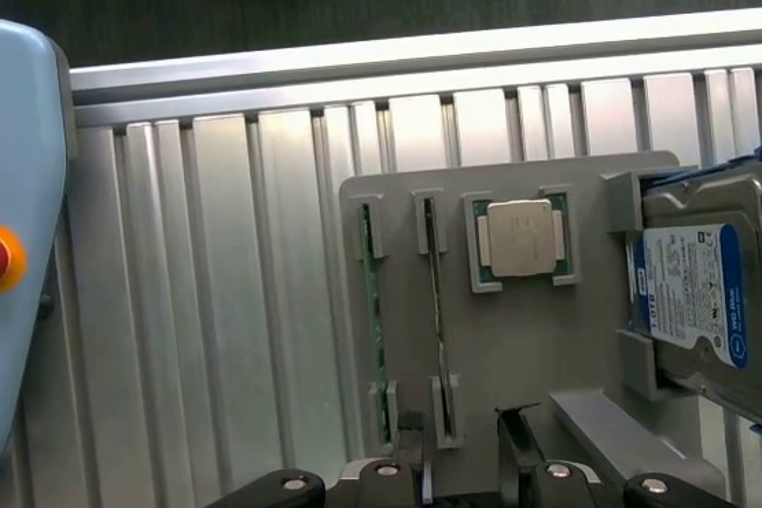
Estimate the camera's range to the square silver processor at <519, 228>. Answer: about 31.2 cm
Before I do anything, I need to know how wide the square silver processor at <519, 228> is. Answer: about 4.0 cm
